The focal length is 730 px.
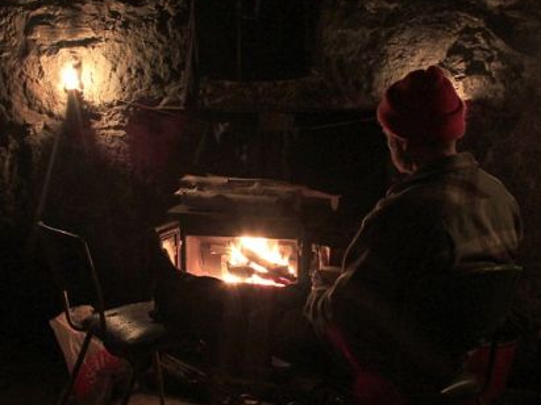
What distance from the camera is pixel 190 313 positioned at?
3.73 metres

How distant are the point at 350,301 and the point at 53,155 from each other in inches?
128

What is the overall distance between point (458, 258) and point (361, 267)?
14.4 inches

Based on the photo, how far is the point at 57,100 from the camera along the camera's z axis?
536 centimetres

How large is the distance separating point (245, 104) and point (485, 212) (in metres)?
2.32

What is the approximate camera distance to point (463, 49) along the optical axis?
4.64 meters

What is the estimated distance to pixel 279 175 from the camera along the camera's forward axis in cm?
495

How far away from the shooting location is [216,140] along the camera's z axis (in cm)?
506

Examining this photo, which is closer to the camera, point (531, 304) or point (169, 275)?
point (169, 275)

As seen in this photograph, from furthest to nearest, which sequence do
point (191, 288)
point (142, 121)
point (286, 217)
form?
point (142, 121)
point (286, 217)
point (191, 288)

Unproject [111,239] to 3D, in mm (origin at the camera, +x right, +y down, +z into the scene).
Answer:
(-1210, 284, 5427)

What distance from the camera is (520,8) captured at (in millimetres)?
4568

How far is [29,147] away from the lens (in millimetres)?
5480

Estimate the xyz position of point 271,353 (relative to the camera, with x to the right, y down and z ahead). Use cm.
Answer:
(0, 94, 458)

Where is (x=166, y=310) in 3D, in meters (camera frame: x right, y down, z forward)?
(-0.54, 0.57, 3.75)

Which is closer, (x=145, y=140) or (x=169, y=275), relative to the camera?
(x=169, y=275)

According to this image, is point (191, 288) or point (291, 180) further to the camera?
point (291, 180)

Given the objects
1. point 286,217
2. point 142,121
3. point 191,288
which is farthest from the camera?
point 142,121

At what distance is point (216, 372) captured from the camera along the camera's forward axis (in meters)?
4.66

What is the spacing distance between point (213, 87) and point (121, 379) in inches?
80.8

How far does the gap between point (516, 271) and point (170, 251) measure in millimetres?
2404

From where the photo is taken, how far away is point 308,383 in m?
4.59

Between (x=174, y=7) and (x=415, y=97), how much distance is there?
2385mm
